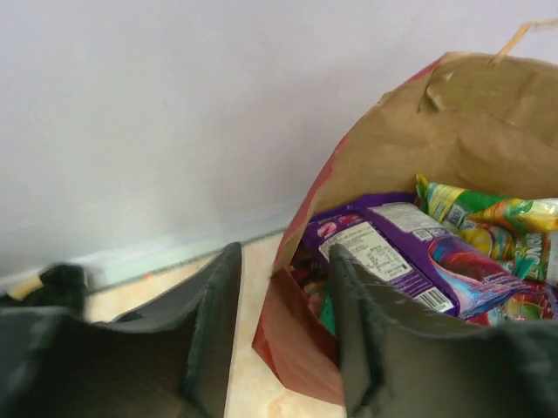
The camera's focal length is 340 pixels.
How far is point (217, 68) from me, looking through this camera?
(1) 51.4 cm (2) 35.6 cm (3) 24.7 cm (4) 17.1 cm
3

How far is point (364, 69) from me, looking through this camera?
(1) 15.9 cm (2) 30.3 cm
2

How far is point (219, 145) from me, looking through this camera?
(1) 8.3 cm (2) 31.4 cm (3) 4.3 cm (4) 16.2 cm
2

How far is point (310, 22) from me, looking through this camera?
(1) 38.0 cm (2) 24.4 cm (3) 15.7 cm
2

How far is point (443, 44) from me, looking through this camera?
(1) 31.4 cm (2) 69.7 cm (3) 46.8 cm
1

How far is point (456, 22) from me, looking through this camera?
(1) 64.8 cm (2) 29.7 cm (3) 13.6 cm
2

